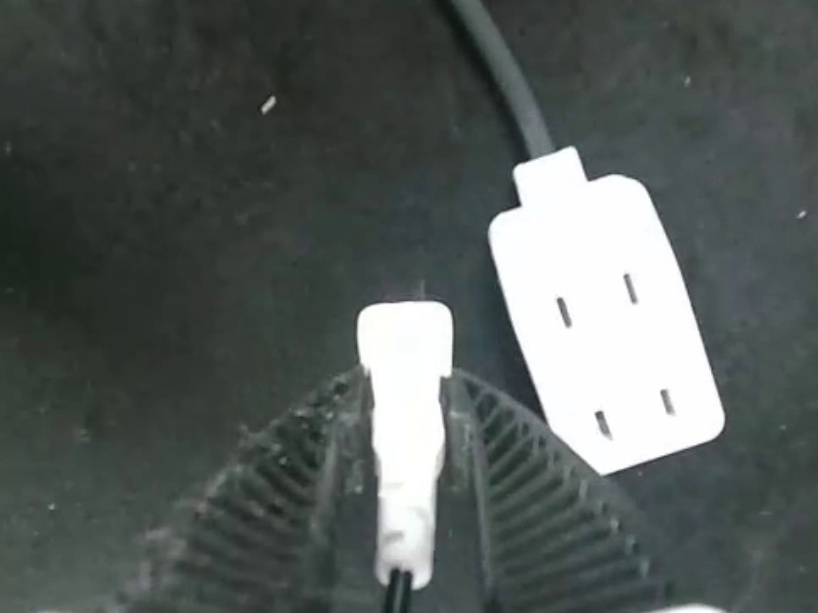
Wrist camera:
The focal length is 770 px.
The white outlet block at (605, 315) — how wide is it in reality? Tell me briefly.
Answer: Maybe 3.0 cm.
The length of the white outlet block at (605, 315) is what? Tell me briefly.
Answer: 5.7 cm, roughly.
Along the viewing direction, how far away is the small white two-prong plug at (402, 344)? Tell me briefly.
Answer: 12.8 cm, roughly.
